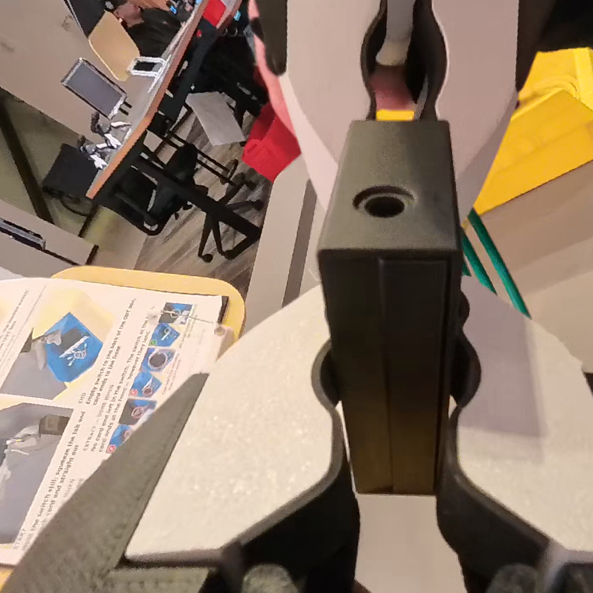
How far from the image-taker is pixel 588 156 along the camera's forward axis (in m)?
0.431

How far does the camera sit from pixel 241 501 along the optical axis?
0.070 m

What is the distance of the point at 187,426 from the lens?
85 mm

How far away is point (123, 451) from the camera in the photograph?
0.270ft

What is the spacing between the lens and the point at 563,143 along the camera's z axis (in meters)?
0.424

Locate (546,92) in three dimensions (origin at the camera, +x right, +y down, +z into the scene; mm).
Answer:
(292, -237, 518)

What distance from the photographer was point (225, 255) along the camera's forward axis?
132.06 inches

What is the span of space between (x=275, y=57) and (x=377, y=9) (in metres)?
0.032

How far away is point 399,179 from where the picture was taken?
0.091 metres

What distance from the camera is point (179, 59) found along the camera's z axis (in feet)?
8.785

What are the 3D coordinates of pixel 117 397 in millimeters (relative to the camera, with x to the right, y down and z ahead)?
(-172, 105, 522)

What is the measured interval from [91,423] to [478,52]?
49.2cm

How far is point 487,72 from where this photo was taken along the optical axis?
0.427 feet

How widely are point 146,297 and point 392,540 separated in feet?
1.227

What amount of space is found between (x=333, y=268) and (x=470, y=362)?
3.5 centimetres

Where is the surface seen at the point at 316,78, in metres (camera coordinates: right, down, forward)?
(0.007, -0.059, 0.136)
